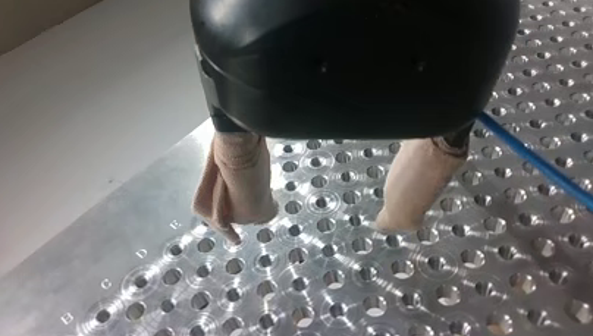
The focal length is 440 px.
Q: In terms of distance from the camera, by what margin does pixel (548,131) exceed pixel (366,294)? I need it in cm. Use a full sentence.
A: The difference in camera distance, pixel (548,131) minus pixel (366,294), is 4.4 centimetres.
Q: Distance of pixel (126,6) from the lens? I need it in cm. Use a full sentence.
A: Judging by eye, pixel (126,6) is 219.5 centimetres from the camera.
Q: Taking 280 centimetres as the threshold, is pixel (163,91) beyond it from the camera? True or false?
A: false
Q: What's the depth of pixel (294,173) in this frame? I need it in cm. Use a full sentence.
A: Pixel (294,173) is at a depth of 23.1 centimetres.
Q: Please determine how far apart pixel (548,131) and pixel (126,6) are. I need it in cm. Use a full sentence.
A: Going straight from pixel (548,131) to pixel (126,6) covers 231.4 centimetres.
